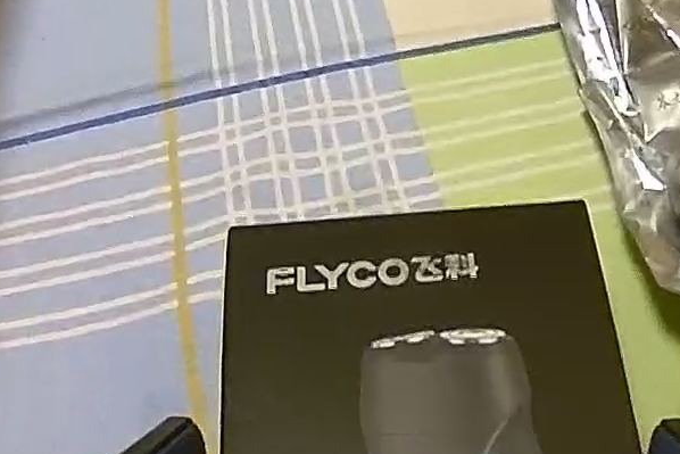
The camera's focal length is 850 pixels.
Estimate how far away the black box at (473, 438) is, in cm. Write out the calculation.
Actual span ≈ 7.0 cm
Edge pixels: (221, 450), (636, 431)
Apparent span = √((636 − 221)² + (450 − 431)²) = 415 px
Depth = focal length × actual span ÷ apparent span = 850 × 7.0 ÷ 415 = 14.3 cm
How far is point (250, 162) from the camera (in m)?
0.24
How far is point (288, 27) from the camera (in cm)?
27.8
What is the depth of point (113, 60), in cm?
26.8
